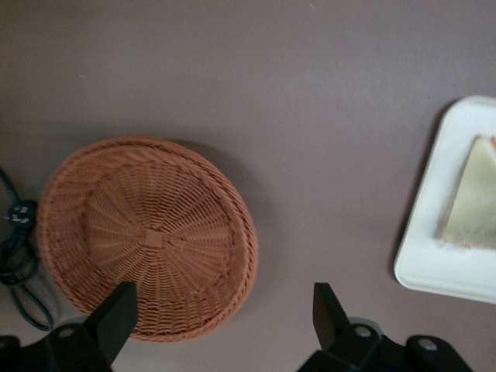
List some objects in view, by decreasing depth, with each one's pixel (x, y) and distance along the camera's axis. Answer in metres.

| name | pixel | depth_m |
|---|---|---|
| black coiled cable | [18, 260] | 0.468 |
| white rectangular tray | [424, 262] | 0.423 |
| brown wicker basket | [156, 215] | 0.422 |

